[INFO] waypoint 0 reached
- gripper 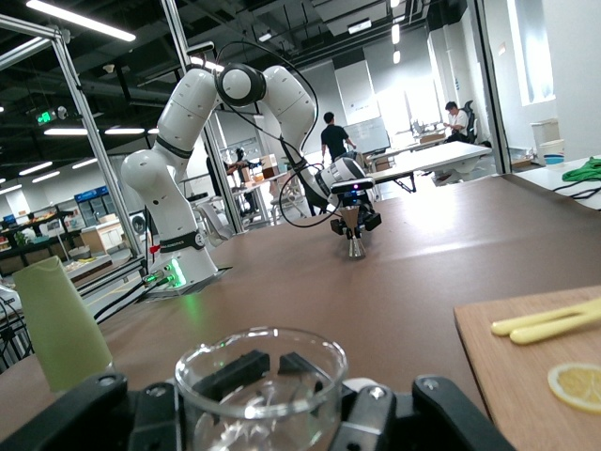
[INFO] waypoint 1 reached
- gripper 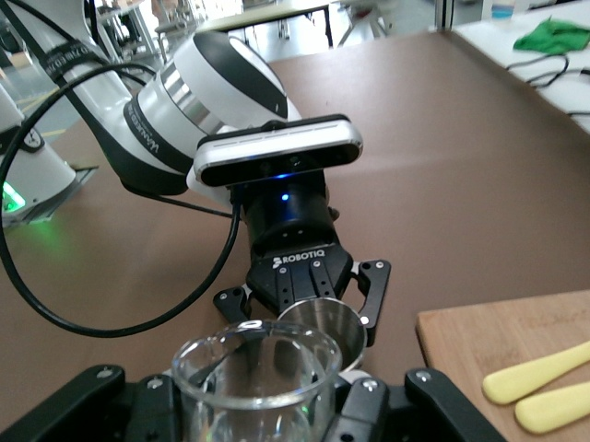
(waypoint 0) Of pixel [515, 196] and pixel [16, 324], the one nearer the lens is pixel [515, 196].
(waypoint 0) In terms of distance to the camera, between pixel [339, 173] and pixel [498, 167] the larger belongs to pixel [498, 167].
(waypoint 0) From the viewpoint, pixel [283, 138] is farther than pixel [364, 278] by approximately twenty-seven centimetres.
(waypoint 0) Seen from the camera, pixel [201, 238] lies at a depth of one hundred five centimetres.
